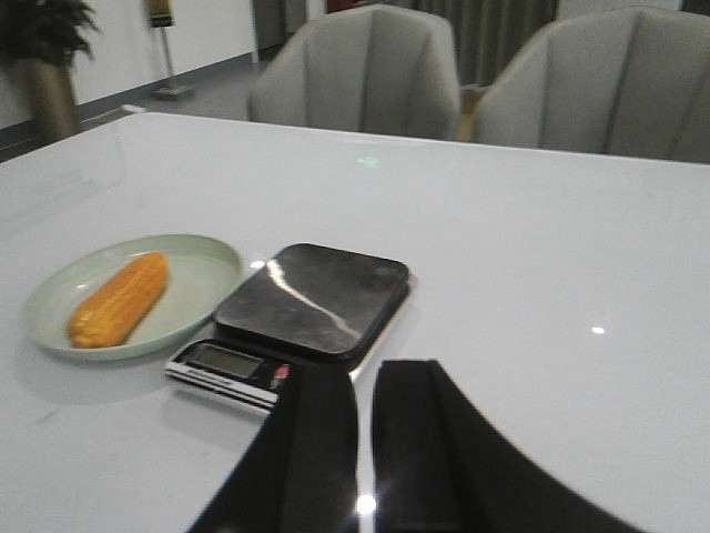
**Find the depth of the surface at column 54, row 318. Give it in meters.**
Roughly 0.513 m from the viewpoint.

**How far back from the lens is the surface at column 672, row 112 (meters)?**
The surface at column 672, row 112 sits about 0.982 m away.

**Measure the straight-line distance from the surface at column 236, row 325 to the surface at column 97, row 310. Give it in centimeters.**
Best guess: 12.3 cm.

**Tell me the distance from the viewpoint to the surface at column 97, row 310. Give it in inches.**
Roughly 18.2 in from the viewpoint.

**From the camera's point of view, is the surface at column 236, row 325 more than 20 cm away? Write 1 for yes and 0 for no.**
1

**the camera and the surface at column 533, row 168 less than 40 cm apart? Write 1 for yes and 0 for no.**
0

